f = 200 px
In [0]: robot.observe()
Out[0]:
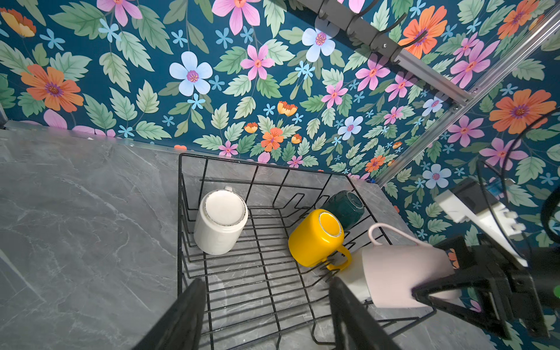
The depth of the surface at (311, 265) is 0.413m.
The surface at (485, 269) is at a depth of 0.202m.
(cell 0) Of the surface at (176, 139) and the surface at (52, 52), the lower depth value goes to the surface at (52, 52).
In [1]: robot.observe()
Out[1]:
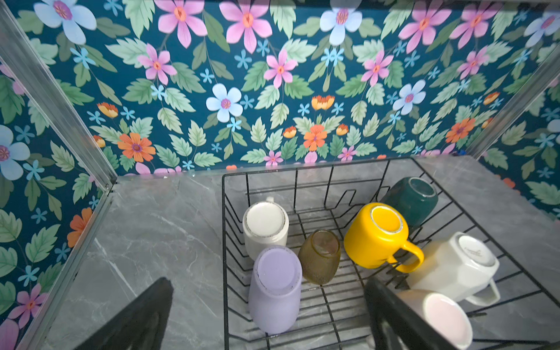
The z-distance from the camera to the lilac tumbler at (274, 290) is 0.225m.
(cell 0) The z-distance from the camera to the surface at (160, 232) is 0.362m.
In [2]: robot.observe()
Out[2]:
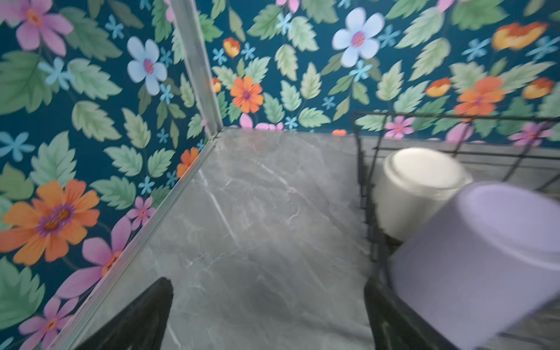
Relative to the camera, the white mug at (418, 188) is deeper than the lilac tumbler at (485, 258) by 0.090m.
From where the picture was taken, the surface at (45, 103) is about 0.230m away.
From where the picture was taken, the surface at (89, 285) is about 0.290m away.
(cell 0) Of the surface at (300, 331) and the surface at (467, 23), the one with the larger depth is the surface at (467, 23).
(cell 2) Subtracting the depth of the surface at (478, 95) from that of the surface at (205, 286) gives -0.140m.
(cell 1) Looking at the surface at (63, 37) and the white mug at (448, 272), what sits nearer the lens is the white mug at (448, 272).
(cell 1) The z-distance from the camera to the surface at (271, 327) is 0.278m.
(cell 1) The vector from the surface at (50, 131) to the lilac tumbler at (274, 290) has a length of 0.554m.
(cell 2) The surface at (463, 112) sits 0.410m from the camera.
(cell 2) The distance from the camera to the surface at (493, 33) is 0.331m.
